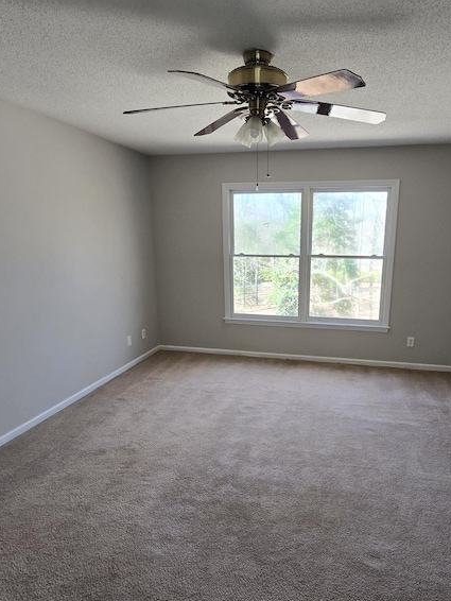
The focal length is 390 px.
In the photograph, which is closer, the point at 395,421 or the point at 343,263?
the point at 395,421

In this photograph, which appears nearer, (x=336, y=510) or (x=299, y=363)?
(x=336, y=510)

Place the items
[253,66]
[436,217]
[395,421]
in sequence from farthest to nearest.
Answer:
[436,217] > [395,421] > [253,66]

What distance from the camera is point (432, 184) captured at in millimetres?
3904

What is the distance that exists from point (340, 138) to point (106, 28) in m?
2.53

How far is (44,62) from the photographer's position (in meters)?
2.23

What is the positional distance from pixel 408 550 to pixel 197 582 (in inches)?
41.0

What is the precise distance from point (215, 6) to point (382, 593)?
8.44 ft

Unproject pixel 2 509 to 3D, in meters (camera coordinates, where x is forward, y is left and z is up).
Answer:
(2.31, 1.25, -1.20)

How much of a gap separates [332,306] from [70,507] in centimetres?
331

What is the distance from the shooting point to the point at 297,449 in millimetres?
2758

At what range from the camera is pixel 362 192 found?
13.9 ft

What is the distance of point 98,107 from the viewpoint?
9.88ft

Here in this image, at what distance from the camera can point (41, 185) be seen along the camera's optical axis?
329 centimetres

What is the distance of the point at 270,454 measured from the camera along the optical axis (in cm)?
271

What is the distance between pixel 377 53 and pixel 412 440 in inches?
101

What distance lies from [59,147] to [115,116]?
578mm

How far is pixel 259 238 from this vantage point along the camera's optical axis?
4684 mm

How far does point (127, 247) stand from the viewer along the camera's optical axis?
448 cm

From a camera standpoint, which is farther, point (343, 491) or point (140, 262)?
point (140, 262)

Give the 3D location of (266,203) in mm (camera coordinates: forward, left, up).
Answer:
(4597, -518, 1140)

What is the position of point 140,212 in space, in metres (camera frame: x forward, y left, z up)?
(4.69, 0.96, 1.01)

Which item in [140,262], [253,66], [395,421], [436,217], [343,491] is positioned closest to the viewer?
[253,66]
